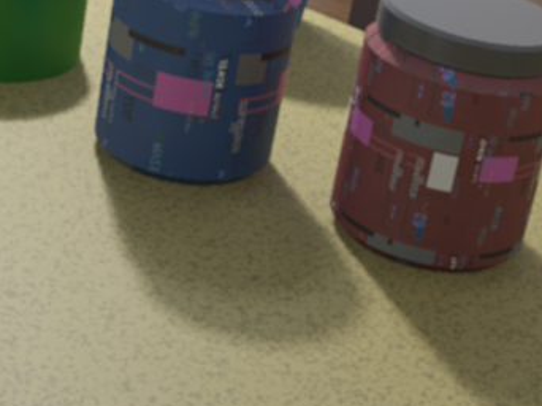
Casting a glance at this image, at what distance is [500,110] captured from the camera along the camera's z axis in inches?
24.91

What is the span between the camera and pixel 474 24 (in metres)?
0.641

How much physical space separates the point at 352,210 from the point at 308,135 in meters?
0.113

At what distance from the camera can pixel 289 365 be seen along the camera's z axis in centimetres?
58.3

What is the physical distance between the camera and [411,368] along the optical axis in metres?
0.596

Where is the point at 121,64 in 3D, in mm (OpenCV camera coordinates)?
(-65, -60, 690)

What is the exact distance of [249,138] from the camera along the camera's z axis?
2.298ft

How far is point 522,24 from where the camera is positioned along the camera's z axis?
0.653m

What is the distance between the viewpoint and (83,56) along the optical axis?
821 millimetres

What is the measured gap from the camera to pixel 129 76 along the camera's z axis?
2.256 feet

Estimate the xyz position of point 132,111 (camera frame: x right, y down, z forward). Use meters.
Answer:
(-0.060, -0.040, 0.691)
